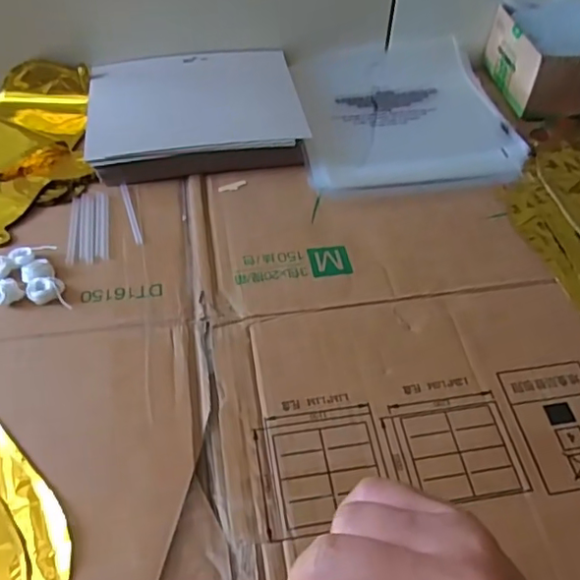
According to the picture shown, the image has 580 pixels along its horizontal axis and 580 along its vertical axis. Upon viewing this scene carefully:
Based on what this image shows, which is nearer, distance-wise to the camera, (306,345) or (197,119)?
(306,345)

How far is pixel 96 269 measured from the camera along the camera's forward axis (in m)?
0.488

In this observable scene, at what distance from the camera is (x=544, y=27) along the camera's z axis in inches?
25.33

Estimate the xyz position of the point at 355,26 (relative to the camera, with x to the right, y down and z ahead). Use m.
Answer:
(0.076, -0.308, 0.683)

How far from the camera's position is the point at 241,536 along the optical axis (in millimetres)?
356

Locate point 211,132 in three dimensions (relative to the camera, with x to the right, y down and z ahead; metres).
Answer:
(-0.077, -0.155, 0.573)

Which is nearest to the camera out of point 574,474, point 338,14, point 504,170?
point 574,474

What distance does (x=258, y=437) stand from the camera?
39.4 centimetres

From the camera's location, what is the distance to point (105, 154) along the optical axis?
542mm

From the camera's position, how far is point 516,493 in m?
0.378

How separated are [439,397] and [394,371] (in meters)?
0.037

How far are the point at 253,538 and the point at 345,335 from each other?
0.527ft

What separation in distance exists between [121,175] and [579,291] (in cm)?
41.8

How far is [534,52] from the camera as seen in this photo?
0.603m

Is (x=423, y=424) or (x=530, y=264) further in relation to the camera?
(x=530, y=264)

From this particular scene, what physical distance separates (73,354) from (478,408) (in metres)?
0.295

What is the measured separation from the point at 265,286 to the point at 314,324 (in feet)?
0.179

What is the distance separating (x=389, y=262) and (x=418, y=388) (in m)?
0.120

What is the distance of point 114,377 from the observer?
0.419 meters

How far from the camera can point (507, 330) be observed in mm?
455

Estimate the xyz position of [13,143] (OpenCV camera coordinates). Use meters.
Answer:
(-0.277, -0.147, 0.585)

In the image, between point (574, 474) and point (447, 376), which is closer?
point (574, 474)

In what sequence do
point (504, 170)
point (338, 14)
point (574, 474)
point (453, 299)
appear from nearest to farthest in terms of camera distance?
point (574, 474)
point (453, 299)
point (504, 170)
point (338, 14)
